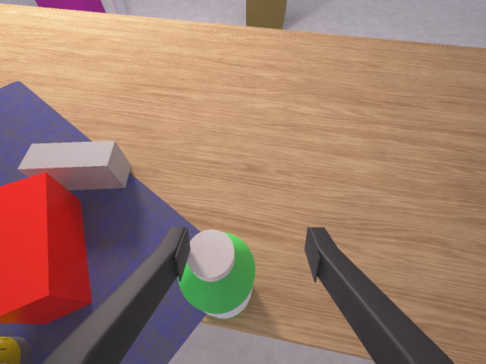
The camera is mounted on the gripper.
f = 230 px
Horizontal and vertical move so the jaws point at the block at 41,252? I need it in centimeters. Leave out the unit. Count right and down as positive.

(-19.8, 6.7)

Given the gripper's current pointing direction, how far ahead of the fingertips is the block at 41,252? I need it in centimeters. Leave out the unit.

5.7

